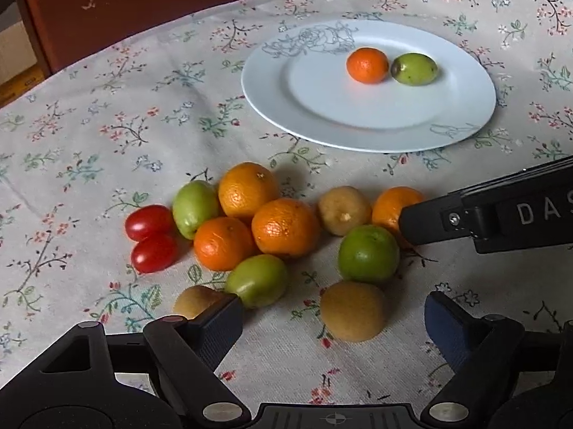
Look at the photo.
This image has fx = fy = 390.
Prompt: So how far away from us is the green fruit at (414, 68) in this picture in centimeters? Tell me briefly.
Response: Roughly 29.0 centimetres from the viewpoint.

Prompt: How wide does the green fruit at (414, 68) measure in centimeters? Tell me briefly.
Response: My estimate is 3.9 centimetres.

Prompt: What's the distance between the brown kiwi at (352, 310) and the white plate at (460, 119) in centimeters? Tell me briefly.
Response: approx 17.0 centimetres

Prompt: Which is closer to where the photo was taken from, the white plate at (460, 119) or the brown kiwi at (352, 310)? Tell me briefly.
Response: The nearer one is the brown kiwi.

